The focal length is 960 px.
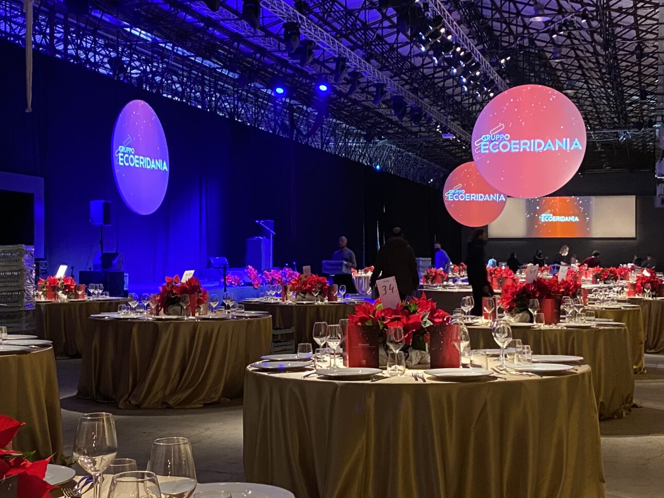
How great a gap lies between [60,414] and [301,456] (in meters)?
2.48

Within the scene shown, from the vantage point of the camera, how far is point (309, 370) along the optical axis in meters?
3.91

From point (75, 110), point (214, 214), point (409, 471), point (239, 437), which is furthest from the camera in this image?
point (214, 214)

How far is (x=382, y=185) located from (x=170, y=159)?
12906mm

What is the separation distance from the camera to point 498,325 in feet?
12.3

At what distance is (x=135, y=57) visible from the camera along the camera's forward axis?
20.1 m

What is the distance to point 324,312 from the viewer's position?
33.3 ft

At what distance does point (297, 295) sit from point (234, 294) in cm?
565

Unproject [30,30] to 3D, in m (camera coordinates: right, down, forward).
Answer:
(-3.64, -2.64, 11.59)

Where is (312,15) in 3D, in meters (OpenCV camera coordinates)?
(-0.37, -4.50, 18.49)

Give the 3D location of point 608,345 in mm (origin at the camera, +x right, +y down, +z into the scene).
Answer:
(1866, 649, 6473)

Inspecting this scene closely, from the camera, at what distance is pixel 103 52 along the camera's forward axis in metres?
19.4

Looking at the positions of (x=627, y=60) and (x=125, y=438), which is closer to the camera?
(x=125, y=438)

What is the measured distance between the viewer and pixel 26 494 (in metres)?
1.18

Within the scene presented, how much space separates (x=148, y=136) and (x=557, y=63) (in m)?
13.4

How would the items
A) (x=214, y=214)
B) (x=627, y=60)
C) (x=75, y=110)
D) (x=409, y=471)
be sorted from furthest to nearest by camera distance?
(x=627, y=60), (x=214, y=214), (x=75, y=110), (x=409, y=471)

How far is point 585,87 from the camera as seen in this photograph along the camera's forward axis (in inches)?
1062

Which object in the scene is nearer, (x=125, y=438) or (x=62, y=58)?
(x=125, y=438)

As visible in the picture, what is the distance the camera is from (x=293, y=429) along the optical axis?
147 inches

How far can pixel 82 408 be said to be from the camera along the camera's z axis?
7.50 metres

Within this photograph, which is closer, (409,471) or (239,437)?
(409,471)

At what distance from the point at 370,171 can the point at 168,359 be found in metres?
21.9

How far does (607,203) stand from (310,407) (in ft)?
95.1
